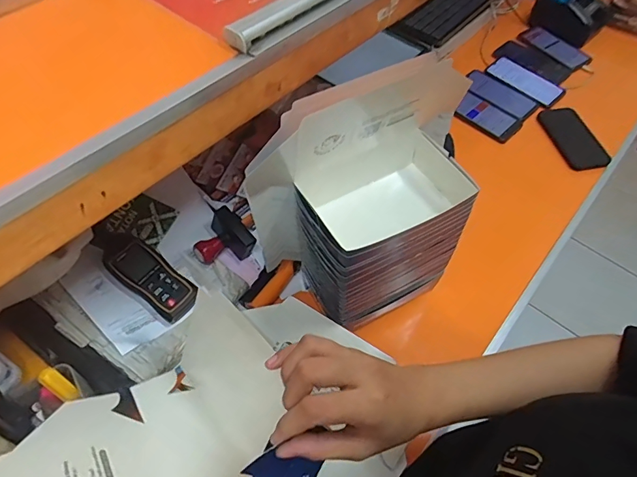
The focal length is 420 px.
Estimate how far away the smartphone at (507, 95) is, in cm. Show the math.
Opposite edges: (466, 76), (532, 113)
Real span across the view ~ 16.4 cm
Span in pixels = sqrt((532 - 466)**2 + (113 - 76)**2) = 76 px
Distance = focal length * real span / span in pixels = 420 * 16.4 / 76 = 90.6 cm
